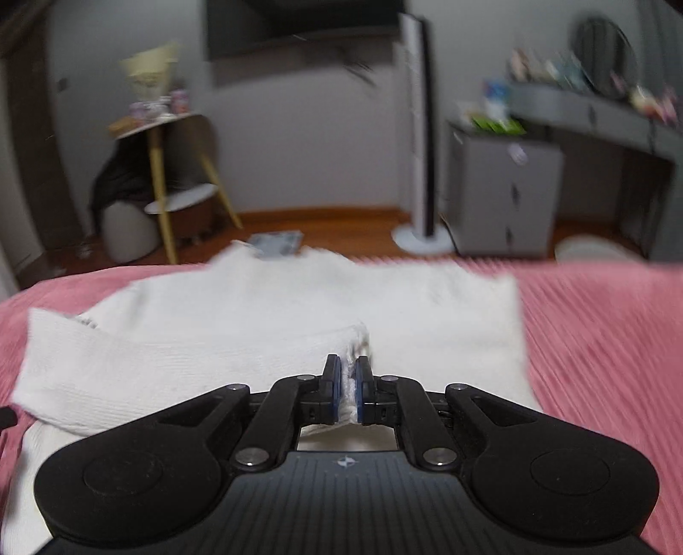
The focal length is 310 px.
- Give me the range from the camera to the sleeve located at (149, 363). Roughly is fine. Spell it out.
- one hundred eighty-one millimetres
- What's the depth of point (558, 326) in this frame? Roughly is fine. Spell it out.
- two hundred seventeen millimetres
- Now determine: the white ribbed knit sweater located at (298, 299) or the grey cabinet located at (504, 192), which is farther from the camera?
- the grey cabinet
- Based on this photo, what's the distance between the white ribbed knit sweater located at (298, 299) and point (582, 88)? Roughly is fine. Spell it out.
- one thousand two hundred eighty-five millimetres
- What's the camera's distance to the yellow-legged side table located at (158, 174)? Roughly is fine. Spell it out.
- one thousand one hundred ninety-one millimetres
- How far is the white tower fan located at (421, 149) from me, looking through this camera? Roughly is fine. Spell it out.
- one thousand one hundred forty-nine millimetres
